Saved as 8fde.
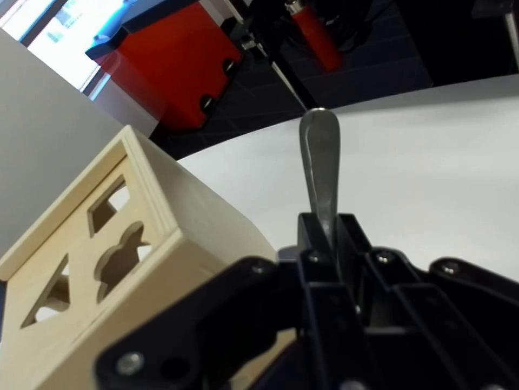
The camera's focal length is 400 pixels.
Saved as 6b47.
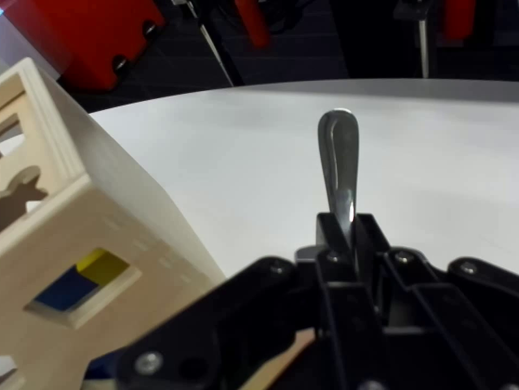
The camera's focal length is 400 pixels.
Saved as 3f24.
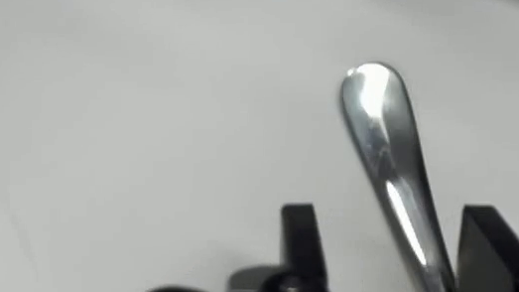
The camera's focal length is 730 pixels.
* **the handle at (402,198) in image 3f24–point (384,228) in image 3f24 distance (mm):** 9
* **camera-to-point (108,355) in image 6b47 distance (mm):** 204
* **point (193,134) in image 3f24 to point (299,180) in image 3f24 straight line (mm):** 33
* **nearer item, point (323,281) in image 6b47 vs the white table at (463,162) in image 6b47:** point (323,281) in image 6b47
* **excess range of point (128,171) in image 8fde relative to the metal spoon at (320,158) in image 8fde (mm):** 73
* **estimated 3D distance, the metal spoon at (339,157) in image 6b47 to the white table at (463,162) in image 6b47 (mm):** 112
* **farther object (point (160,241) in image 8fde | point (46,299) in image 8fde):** point (46,299) in image 8fde
